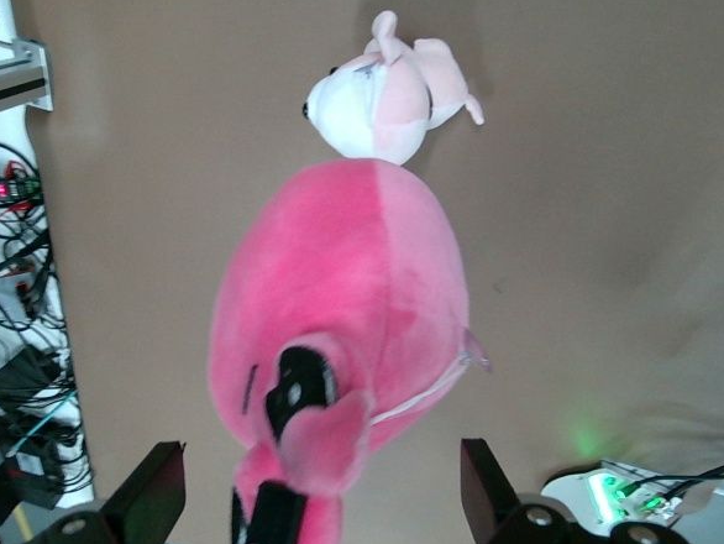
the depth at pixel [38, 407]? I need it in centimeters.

The camera is 102 centimeters from pixel [38, 407].

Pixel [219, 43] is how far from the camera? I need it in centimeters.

Around 56 centimeters.

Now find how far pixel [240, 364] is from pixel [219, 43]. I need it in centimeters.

It's about 47 centimeters.

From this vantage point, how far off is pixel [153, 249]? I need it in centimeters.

That's 74 centimeters.

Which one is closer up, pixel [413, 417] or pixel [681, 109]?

I'd say pixel [413, 417].

